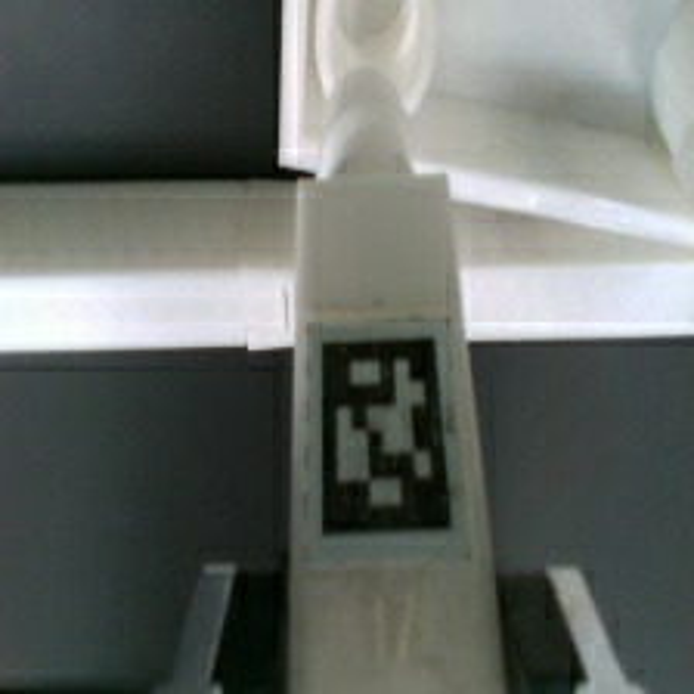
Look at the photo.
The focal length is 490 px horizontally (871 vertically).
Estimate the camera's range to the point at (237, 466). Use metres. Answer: About 0.254 m from the camera.
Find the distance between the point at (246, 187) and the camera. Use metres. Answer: Around 0.183 m.
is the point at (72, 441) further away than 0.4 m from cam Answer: no
